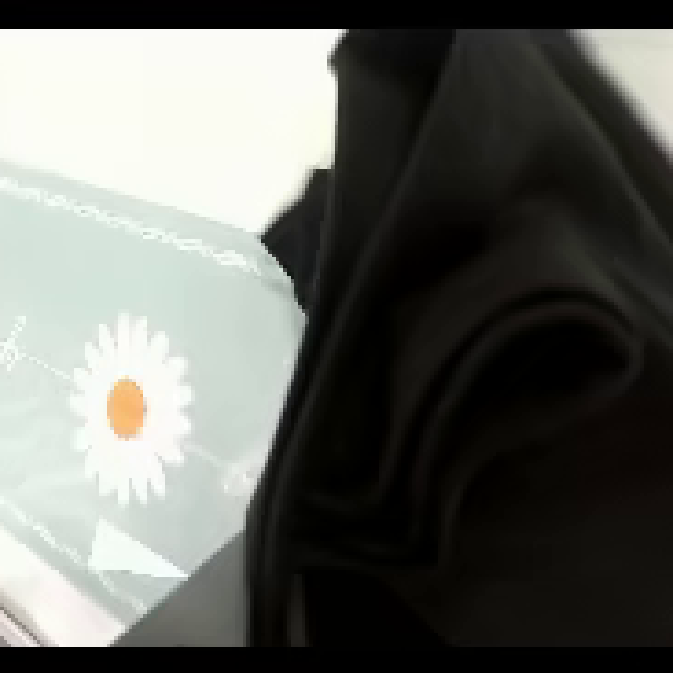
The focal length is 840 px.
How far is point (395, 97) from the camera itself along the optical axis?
1.394 ft

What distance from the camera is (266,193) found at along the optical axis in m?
0.502

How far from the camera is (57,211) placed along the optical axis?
2.036 ft

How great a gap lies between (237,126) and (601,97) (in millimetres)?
218

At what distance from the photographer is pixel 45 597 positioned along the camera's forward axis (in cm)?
60.4

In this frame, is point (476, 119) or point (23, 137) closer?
point (476, 119)

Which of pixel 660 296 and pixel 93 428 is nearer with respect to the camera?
pixel 660 296

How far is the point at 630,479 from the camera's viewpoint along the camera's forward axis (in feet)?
1.183

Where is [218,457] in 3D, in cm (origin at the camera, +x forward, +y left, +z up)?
(51.2, 7.2, -7.5)

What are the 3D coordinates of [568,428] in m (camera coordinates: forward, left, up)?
(0.372, -0.100, -0.040)

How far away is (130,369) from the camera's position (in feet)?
1.847

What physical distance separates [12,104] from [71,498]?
1.033ft

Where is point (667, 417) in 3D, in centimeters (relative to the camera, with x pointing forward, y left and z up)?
(36.1, -13.6, -3.4)

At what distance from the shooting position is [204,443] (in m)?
0.520

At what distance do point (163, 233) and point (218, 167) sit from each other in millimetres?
61

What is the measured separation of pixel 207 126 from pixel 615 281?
27.7 centimetres

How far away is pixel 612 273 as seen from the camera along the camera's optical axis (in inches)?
14.90

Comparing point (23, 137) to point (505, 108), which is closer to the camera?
point (505, 108)

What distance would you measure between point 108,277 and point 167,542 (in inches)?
7.42

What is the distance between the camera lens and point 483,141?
1.315 ft

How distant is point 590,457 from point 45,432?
409mm
